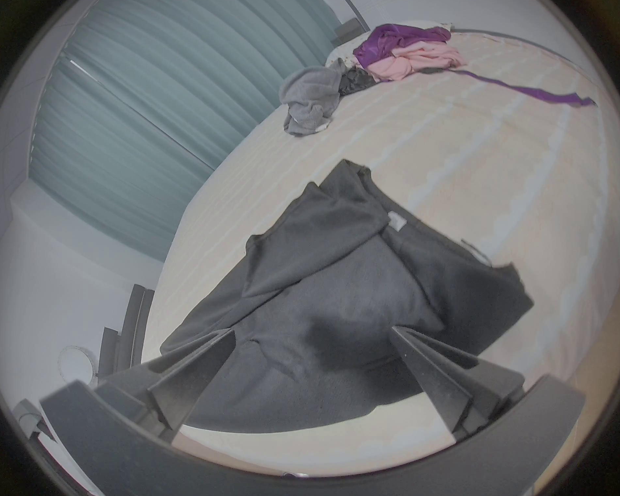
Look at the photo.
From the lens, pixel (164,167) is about 118.5 cm away.
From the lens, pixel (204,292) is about 30.4 cm away.
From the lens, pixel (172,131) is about 100.3 cm away.
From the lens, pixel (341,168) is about 18.8 cm away.
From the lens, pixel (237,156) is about 77.8 cm away.
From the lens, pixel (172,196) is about 140.7 cm away.
